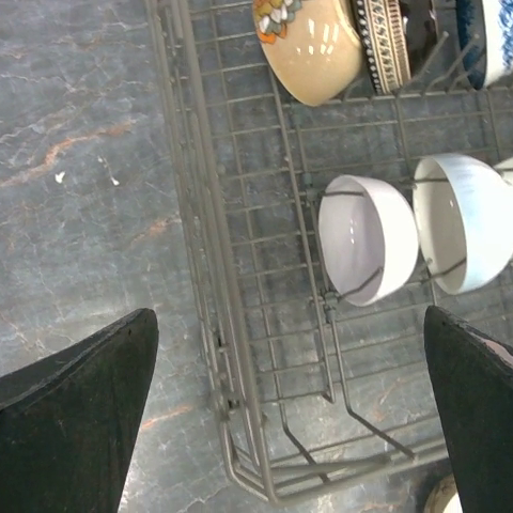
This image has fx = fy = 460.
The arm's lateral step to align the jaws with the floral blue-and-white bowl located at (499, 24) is 0.177 meters right.
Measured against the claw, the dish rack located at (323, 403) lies right.
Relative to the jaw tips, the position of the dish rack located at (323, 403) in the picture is lower.
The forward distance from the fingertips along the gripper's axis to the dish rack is 0.098 meters.
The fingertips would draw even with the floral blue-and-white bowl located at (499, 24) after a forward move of 0.315 meters.
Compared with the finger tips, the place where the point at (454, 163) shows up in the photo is higher.
